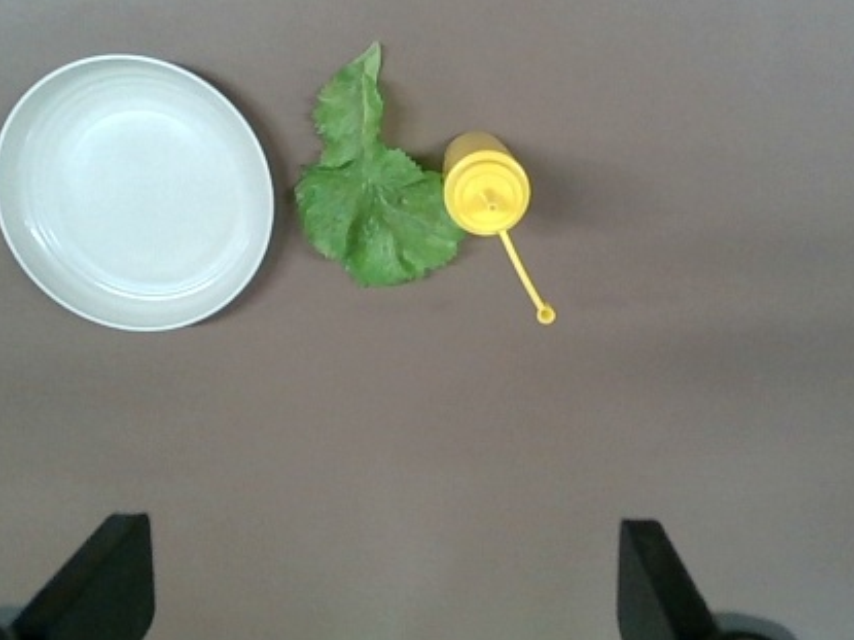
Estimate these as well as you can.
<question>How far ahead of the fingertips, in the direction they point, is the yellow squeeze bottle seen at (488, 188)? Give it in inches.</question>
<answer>11.0 inches</answer>
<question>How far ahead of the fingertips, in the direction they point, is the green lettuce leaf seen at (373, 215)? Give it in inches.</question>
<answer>16.3 inches</answer>
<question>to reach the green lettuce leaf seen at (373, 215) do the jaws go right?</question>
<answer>No</answer>
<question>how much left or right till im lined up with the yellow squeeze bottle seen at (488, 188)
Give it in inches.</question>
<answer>1.5 inches right</answer>
